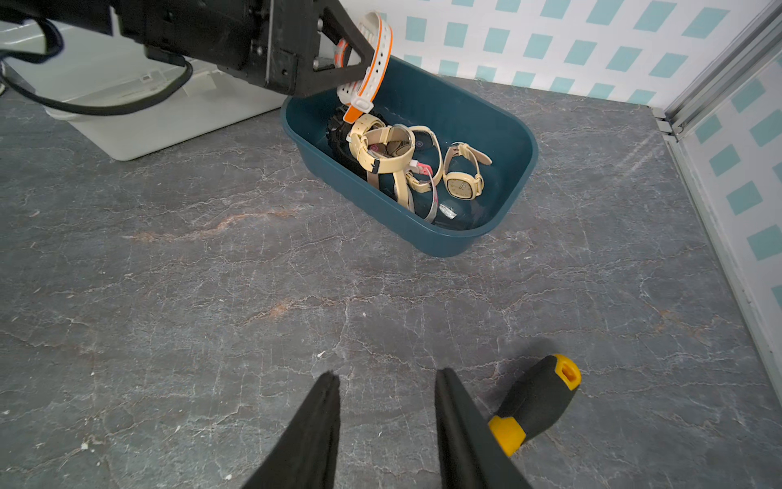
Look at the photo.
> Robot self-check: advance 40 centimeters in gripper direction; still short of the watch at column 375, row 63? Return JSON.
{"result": false}
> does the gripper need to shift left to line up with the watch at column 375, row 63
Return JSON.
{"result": true}
